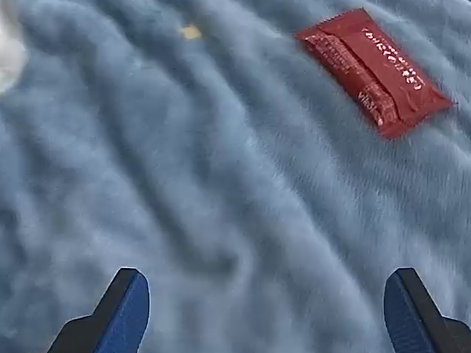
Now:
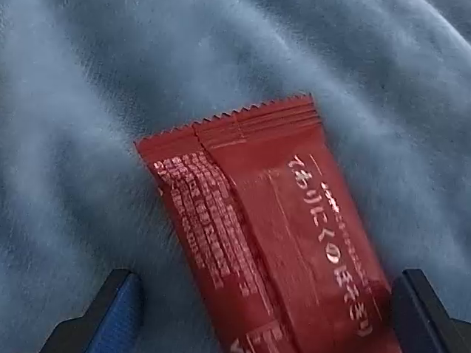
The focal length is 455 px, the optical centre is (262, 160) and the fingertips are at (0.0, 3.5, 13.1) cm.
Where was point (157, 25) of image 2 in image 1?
out of view
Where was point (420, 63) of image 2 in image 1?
out of view
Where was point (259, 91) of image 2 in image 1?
[338, 9]
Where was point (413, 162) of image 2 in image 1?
[417, 29]
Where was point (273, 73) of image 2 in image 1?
[342, 2]
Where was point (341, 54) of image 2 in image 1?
out of view
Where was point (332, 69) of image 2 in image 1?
out of view
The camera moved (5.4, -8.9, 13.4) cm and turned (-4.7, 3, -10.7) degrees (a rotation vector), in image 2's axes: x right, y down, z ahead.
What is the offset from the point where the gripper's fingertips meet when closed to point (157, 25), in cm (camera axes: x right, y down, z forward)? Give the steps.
In image 1: out of view, so can't triangulate
Depth by eye: about 13.9 cm
Right of the camera: about -3.4 cm
Down from the camera: about -4.4 cm
Offset = (right, down, depth) - fingertips = (-3.4, -4.4, 13.9) - (0.0, 3.5, 13.1) = (-3.4, -7.9, 0.8) cm
Between the fingers? no
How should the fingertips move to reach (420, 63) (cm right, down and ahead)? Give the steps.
In image 1: out of view, so can't triangulate
Depth by eye: about 15.3 cm
Right of the camera: about 5.6 cm
Down from the camera: about -3.5 cm
Offset = (right, down, depth) - fingertips = (5.6, -3.5, 15.3) - (0.0, 3.5, 13.1) = (5.6, -7.0, 2.2) cm
Between the fingers? no
